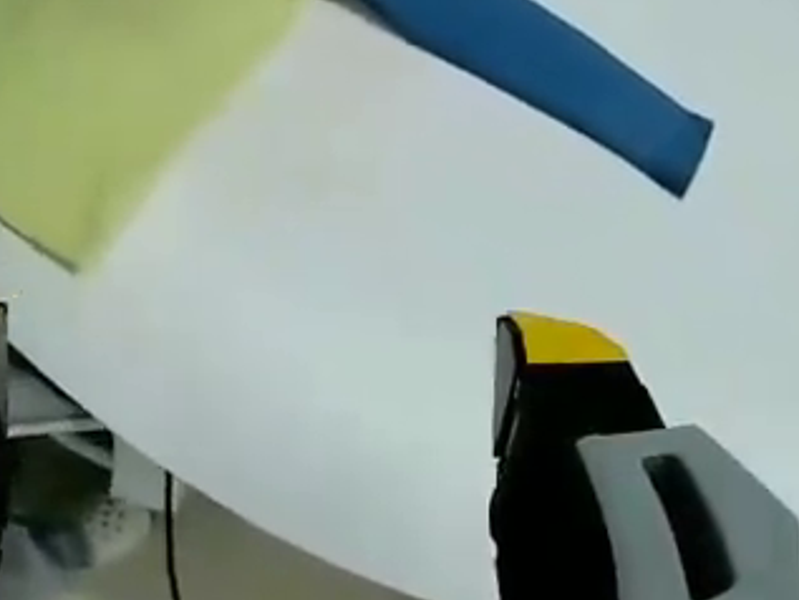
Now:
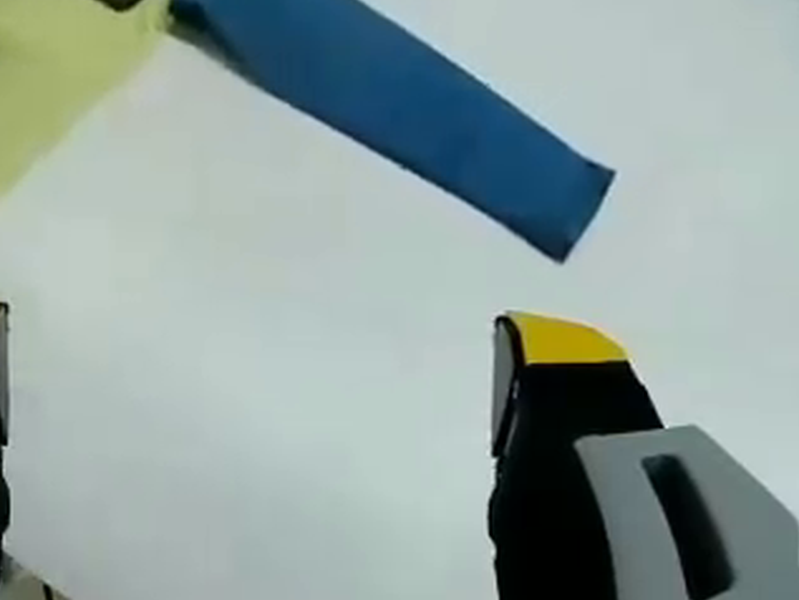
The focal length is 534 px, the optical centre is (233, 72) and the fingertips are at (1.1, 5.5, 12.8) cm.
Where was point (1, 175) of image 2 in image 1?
[171, 133]
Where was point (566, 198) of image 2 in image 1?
[677, 143]
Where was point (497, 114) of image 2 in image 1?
[611, 68]
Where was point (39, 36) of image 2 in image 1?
[179, 1]
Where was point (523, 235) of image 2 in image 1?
[646, 172]
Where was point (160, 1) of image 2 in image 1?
out of view
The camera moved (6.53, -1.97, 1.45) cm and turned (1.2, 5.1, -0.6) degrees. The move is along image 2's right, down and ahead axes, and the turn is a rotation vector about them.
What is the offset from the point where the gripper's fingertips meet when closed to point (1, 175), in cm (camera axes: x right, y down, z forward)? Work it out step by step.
Match in image 1: (171, 133)
Lens distortion: too large to triangulate
Depth ≈ 25.4 cm
Right of the camera ≈ -12.0 cm
Down from the camera ≈ 5.3 cm
From the fingertips = (right, down, depth) - fingertips = (-12.0, 5.3, 25.4) - (1.1, 5.5, 12.8) = (-13.1, -0.2, 12.6) cm
Between the fingers? no
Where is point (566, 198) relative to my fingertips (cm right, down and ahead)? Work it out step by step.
Match in image 1: (677, 143)
Lens distortion: large, but it has little effect on this depth
Corrected for the turn = (677, 143) rotated by (-1.2, -5.1, 0.6) degrees = (602, 154)
Disparity in y = 154 - 198 = -44 px
Pixels from centre = 154 - 72 = 82 px
Depth = (focal length · move down - pixels from centre · move ahead) / disparity = (534 · (-1.97) - 82 · 1.45) / (-44) = (-1051.98 - 118.9) / (-44) = -1170.88 / (-44) = 26.6 cm
Right of the camera ≈ 19.8 cm
Down from the camera ≈ 7.5 cm
From the fingertips = (right, down, depth) - fingertips = (19.8, 7.5, 26.6) - (1.1, 5.5, 12.8) = (18.7, 2.0, 13.8) cm
Between the fingers? no
